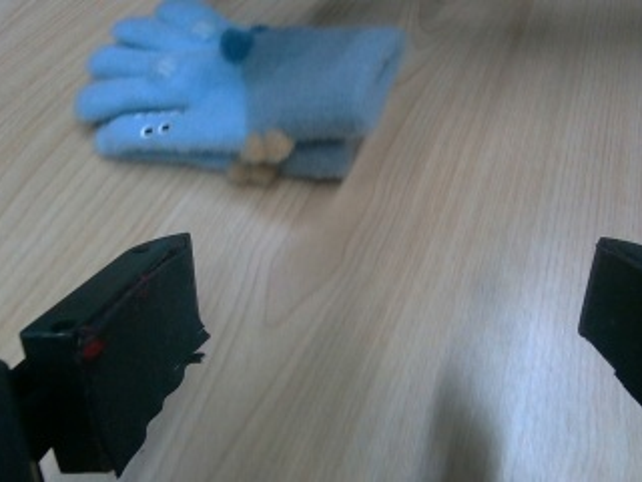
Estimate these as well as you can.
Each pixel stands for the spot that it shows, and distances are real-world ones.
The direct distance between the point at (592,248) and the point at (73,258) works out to 19 centimeters.
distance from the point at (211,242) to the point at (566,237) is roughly 13 centimeters
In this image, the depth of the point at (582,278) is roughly 15 centimeters.
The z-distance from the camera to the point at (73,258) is 16 centimeters.
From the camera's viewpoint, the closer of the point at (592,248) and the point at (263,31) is the point at (592,248).
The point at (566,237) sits 16 centimeters from the camera.
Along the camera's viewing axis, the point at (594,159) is 17 centimeters out.
